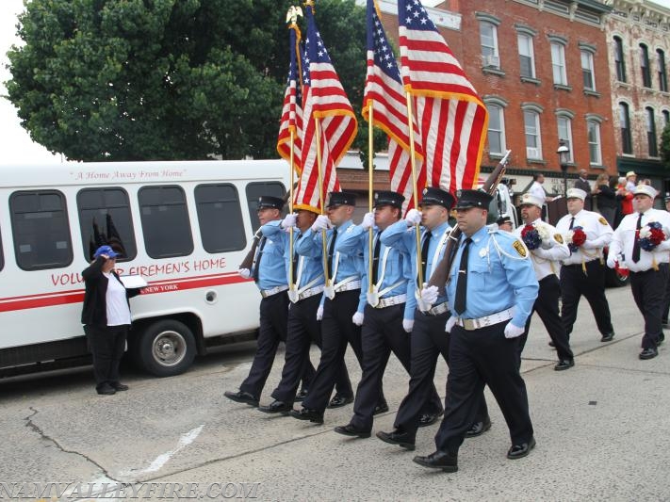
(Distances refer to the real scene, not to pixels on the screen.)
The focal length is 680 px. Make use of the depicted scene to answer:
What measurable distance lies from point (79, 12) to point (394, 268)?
10.1 metres

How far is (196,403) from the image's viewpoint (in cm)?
708

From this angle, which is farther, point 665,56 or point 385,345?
point 665,56

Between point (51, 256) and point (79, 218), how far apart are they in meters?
0.57

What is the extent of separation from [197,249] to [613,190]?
445 inches

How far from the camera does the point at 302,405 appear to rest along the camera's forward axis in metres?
6.11

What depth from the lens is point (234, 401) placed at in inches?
274

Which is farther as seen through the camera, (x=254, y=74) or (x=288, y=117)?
(x=254, y=74)

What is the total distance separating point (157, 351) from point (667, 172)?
30.9m

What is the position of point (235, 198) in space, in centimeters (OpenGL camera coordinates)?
(-140, 74, -952)

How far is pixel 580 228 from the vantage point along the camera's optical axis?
8.38 m

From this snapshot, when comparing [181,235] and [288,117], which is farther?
[181,235]

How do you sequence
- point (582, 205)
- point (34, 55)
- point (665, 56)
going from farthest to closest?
point (665, 56) > point (34, 55) > point (582, 205)

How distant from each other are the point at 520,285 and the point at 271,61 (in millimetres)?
11969

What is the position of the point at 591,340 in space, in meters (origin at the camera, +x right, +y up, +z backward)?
(3.42, -1.19, -9.10)

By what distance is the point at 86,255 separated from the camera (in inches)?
328

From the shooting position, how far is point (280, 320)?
260 inches

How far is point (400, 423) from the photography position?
16.1 feet

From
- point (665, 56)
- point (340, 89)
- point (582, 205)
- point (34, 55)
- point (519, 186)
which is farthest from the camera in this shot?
point (665, 56)

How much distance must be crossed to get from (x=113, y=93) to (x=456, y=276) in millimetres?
10375

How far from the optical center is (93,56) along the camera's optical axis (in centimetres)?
1242

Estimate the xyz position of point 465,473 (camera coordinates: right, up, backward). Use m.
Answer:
(0.86, -1.47, -4.49)

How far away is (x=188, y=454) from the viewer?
5.30 meters
